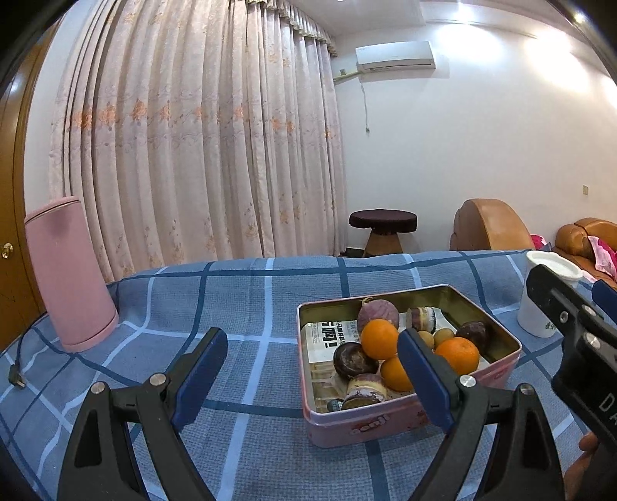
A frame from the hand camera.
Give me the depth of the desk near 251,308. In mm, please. approx. 318 mm
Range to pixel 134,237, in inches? approx. 32.5 in
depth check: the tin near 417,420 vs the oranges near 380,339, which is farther the oranges
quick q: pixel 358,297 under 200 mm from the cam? no
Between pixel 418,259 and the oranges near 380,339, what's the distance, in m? approx. 0.191 m
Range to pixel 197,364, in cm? approx. 7.9 cm
